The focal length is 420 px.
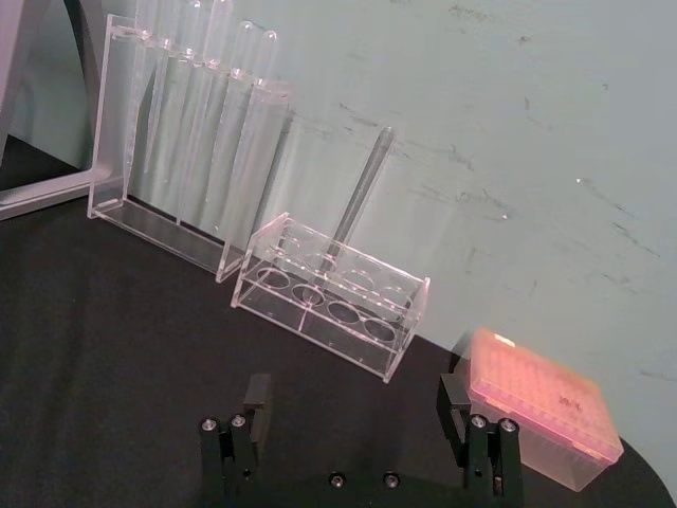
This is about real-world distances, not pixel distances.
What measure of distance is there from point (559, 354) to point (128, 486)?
0.37 metres

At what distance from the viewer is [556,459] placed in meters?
0.31

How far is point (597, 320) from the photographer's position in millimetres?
377

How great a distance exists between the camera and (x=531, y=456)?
0.32 meters

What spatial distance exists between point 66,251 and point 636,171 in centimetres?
47.3

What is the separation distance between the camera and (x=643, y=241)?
1.125 feet

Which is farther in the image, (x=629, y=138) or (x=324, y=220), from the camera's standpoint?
(x=324, y=220)

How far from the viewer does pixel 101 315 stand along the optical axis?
306mm

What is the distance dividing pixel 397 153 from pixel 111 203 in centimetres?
29.3

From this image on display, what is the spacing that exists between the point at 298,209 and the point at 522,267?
22.0 cm

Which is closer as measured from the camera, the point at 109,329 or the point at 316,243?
the point at 109,329

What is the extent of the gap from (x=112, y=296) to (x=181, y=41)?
21.7 centimetres

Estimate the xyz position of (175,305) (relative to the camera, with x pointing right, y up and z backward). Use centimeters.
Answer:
(-13.3, -4.2, -34.4)

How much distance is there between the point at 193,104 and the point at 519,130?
0.30 metres

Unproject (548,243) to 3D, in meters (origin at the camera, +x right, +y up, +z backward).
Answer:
(0.187, 0.009, -0.365)

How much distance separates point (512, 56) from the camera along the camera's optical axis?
32.3 cm

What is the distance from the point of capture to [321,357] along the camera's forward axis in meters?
0.35

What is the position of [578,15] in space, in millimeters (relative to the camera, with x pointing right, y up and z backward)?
(177, 175, -302)

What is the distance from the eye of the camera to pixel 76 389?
25.0 cm

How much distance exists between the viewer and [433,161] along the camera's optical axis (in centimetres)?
36.9

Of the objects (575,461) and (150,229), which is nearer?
(575,461)
